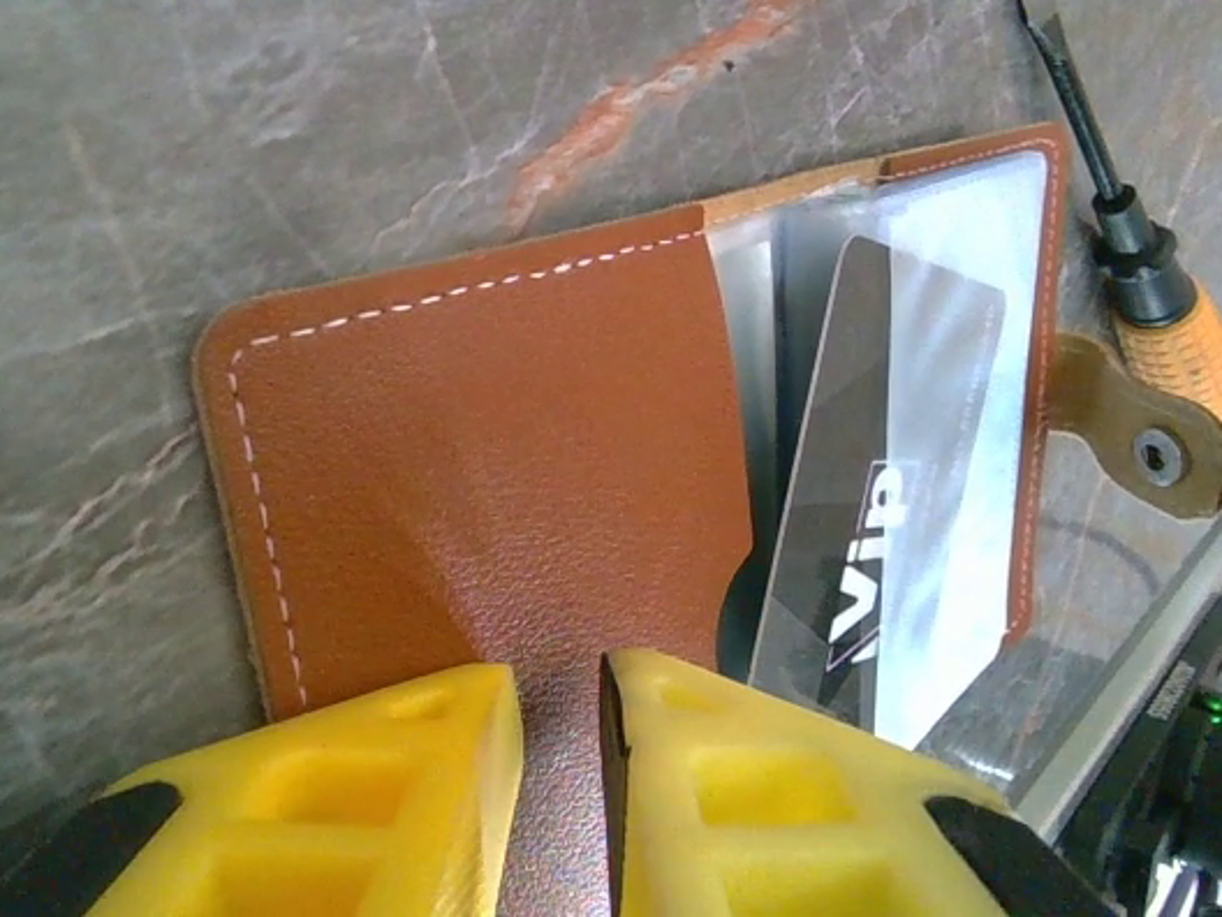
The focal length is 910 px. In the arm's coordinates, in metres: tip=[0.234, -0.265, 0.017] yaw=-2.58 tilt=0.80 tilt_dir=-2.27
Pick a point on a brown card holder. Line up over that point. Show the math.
Brown card holder: at (477, 455)
Where the gripper would land: (531, 694)
Offset right in the picture ~ -0.005 m
Offset up in the picture ~ 0.028 m
Picture right, in the arm's axes = (cos(yaw), sin(yaw)) = (cos(-2.58), sin(-2.58)) = (-0.846, -0.533)
Picture up, in the arm's axes = (-sin(yaw), cos(yaw)) = (0.533, -0.846)
Move = offset right * picture right + offset up * picture up = -0.005 * (-0.846, -0.533) + 0.028 * (0.533, -0.846) = (0.019, -0.021) m
Goal = tip + move = (0.234, -0.265) + (0.019, -0.021) = (0.253, -0.286) m
Distance to move = sqrt(0.019**2 + (-0.021)**2) = 0.028 m
Lined up before moving (within 0.02 m)? 0.028 >= 0.02, so no
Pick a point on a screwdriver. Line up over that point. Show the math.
Screwdriver: at (1172, 332)
Where the gripper would land: (531, 694)
Offset right in the picture ~ 0.201 m
Offset up in the picture ~ 0.010 m
Picture right, in the arm's axes = (cos(yaw), sin(yaw)) = (cos(-2.58), sin(-2.58)) = (-0.846, -0.533)
Picture up, in the arm's axes = (-sin(yaw), cos(yaw)) = (0.533, -0.846)
Move = offset right * picture right + offset up * picture up = 0.201 * (-0.846, -0.533) + 0.010 * (0.533, -0.846) = (-0.165, -0.116) m
Goal = tip + move = (0.234, -0.265) + (-0.165, -0.116) = (0.069, -0.381) m
Distance to move = sqrt((-0.165)**2 + (-0.116)**2) = 0.202 m
Lined up before moving (within 0.02 m)? 0.202 >= 0.02, so no
